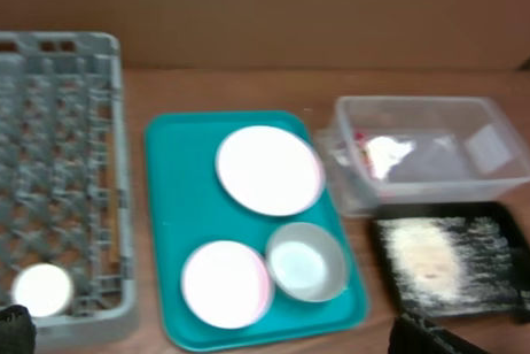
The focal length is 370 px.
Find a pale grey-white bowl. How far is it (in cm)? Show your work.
Pixel: (305, 258)
Edge pixels: (308, 223), (308, 301)
Span in pixels = 301 - 223 = 78 px
Actual span ≈ 11.9 cm
Depth = focal length · actual span / span in pixels = 370 · 11.9 / 78 = 56.4 cm
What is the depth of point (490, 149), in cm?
68.6
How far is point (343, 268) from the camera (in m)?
0.552
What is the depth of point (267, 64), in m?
0.808
